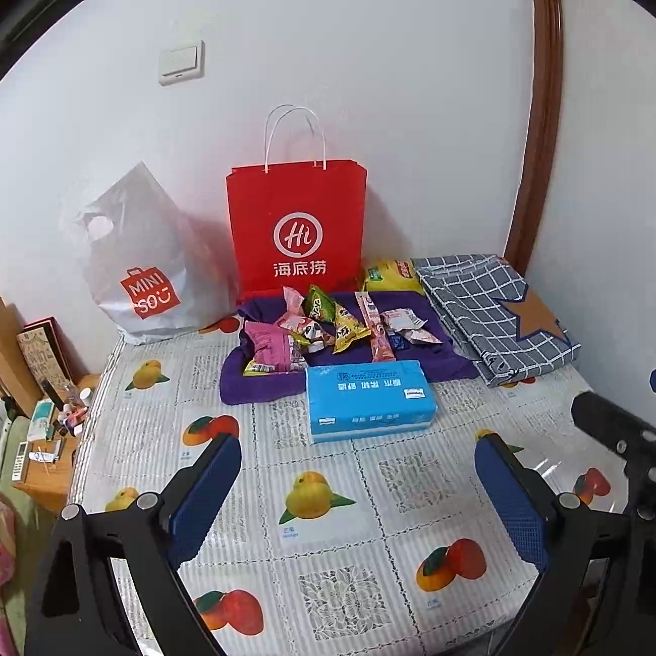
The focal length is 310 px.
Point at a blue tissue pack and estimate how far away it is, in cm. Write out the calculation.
Pixel: (367, 399)
Opposite edges: (308, 405), (433, 394)
Apparent size = sqrt((433 - 308)^2 + (405 - 394)^2) = 125 px
True size: about 15.4 cm
Depth = focal length * true size / apparent size = 310 * 15.4 / 125 = 38.2 cm
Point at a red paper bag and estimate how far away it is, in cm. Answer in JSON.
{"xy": [297, 215], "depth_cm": 47.2}
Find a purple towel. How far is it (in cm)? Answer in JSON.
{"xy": [440, 363], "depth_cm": 45.5}
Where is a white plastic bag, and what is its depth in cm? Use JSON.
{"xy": [149, 272], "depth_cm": 40.5}
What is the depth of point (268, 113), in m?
0.433
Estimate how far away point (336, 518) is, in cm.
30.4
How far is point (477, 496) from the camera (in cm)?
32.6
